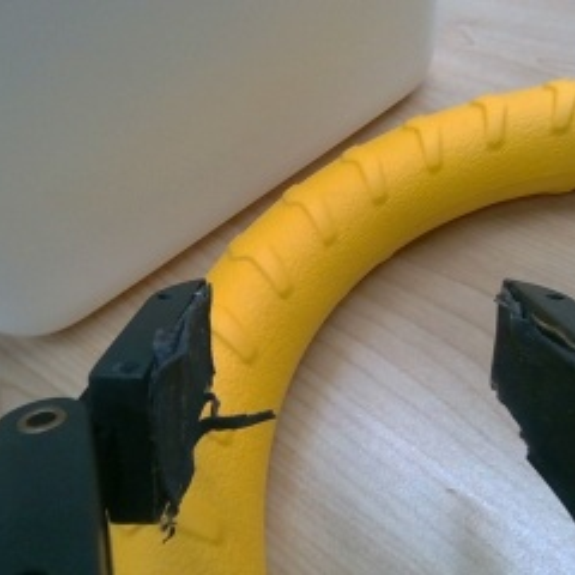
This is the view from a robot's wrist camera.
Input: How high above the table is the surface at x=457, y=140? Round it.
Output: 4 centimetres
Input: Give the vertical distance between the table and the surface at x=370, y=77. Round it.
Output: 3 centimetres
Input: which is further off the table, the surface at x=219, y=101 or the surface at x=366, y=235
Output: the surface at x=219, y=101
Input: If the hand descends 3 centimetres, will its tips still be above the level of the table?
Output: yes
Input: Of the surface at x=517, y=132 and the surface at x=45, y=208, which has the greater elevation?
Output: the surface at x=45, y=208
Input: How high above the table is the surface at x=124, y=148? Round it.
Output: 6 centimetres
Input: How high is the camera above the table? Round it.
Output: 16 centimetres
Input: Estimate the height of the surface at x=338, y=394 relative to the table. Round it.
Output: 0 centimetres
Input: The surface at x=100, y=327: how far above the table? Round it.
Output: 0 centimetres
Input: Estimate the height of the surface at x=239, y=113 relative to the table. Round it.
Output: 5 centimetres
